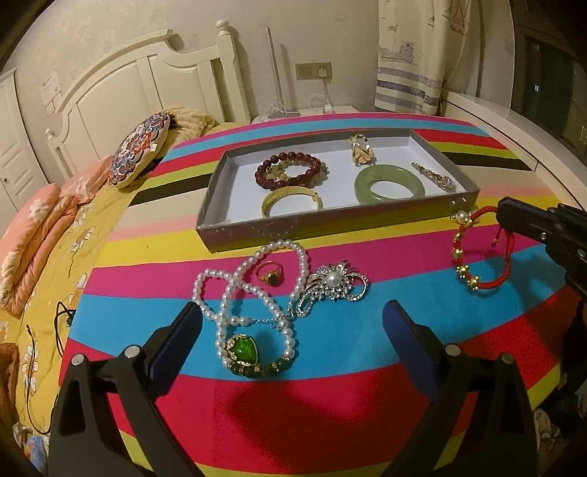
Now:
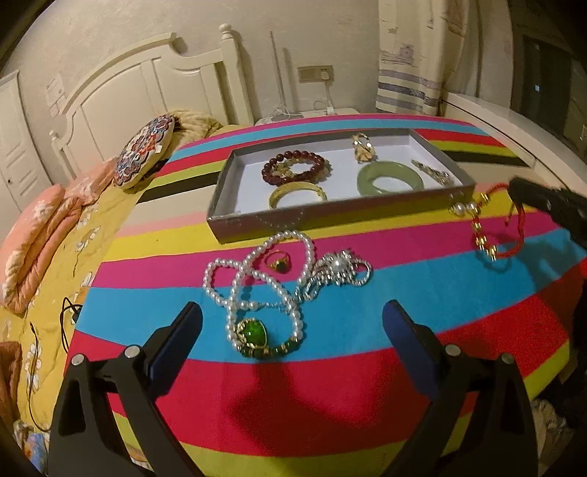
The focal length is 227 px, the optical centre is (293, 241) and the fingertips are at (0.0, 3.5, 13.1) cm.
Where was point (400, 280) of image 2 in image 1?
[399, 295]
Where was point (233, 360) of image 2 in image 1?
[224, 378]
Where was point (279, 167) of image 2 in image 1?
[273, 169]
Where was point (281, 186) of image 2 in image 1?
[274, 190]
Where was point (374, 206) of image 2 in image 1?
[372, 214]
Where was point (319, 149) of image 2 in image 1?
[316, 151]
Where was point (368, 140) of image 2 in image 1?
[366, 141]
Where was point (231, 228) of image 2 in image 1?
[222, 237]
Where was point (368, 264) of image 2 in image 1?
[365, 278]
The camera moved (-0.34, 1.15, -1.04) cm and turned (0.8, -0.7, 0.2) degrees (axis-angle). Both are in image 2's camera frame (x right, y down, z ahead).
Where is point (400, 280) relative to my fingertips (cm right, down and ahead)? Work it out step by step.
In image 1: (399, 295)
Lens distortion: too large to triangulate
Depth ≈ 16.4 cm
Right of the camera ≈ 8.6 cm
Down from the camera ≈ 3.1 cm
From the fingertips = (right, down, depth) − fingertips = (8.6, 3.1, 16.4) − (0.0, 3.5, 13.1) = (8.6, -0.4, 3.3) cm
Between the fingers? no
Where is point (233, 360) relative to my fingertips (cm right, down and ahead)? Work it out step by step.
In image 1: (224, 378)
Lens distortion: too large to triangulate
Depth ≈ 14.0 cm
Right of the camera ≈ -4.2 cm
Down from the camera ≈ 8.4 cm
From the fingertips = (right, down, depth) − fingertips = (-4.2, 8.4, 14.0) − (0.0, 3.5, 13.1) = (-4.2, 4.9, 0.9) cm
Between the fingers? no
